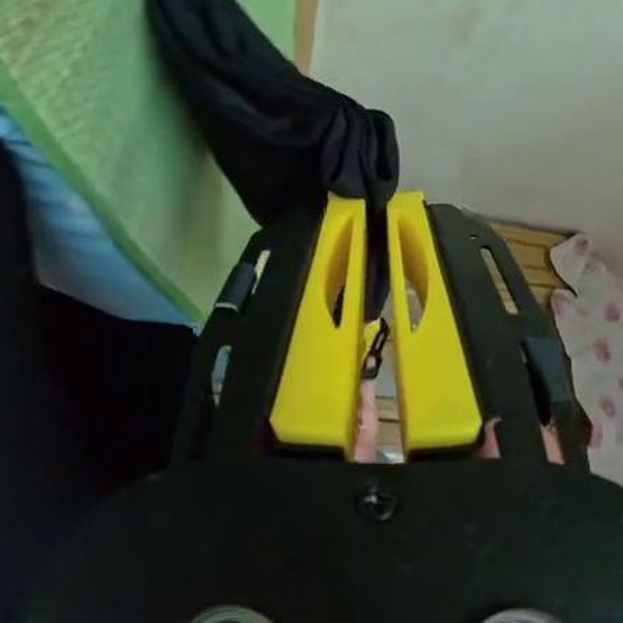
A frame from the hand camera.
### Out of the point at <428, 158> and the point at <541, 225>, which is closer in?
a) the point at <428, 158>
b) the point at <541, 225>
a

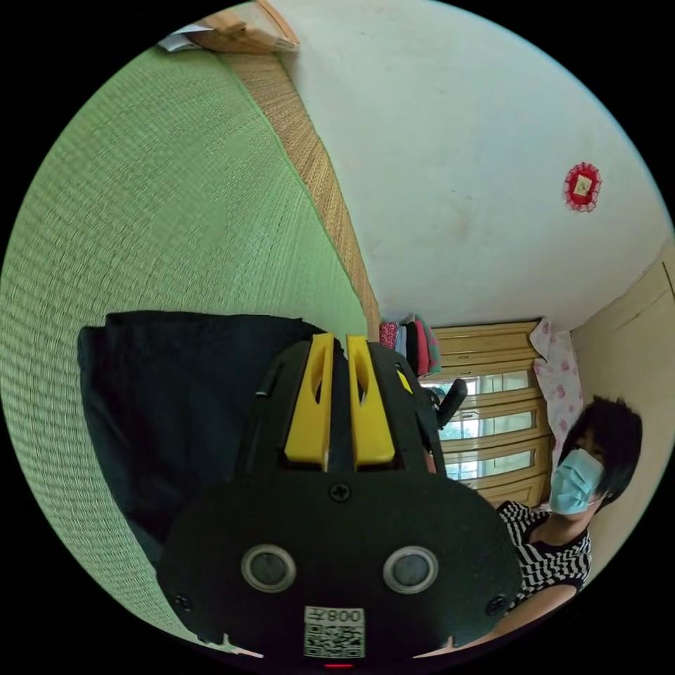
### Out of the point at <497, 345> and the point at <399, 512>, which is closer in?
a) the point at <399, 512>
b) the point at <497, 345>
a

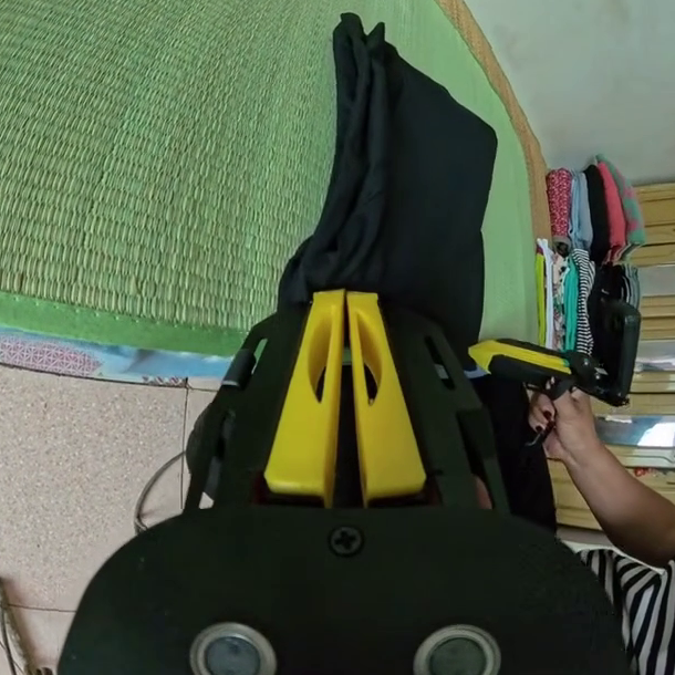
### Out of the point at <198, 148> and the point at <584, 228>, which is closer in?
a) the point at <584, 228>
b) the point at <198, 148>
b

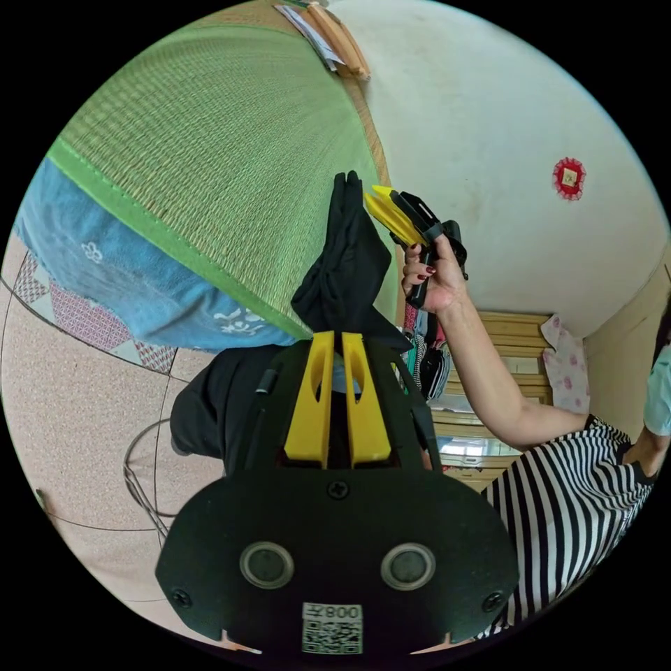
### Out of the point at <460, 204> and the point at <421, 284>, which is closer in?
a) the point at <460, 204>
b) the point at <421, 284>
b

